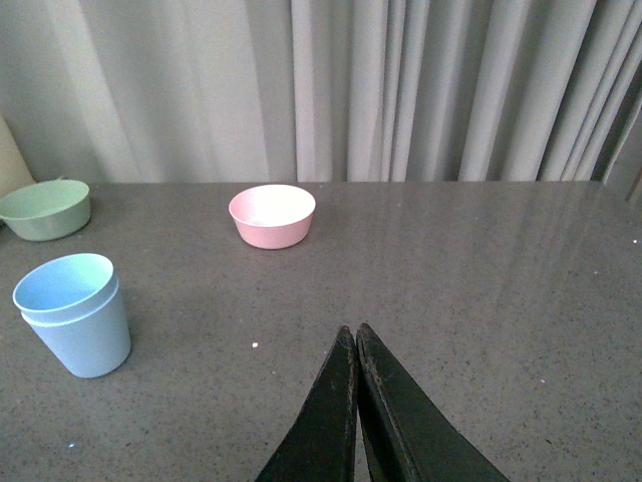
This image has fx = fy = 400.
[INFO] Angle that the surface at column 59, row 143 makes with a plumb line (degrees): 5
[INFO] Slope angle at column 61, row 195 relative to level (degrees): 39
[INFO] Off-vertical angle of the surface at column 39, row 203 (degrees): 57
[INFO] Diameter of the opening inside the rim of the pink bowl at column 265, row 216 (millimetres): 115
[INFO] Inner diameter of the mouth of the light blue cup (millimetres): 69
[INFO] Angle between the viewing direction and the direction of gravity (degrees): 57
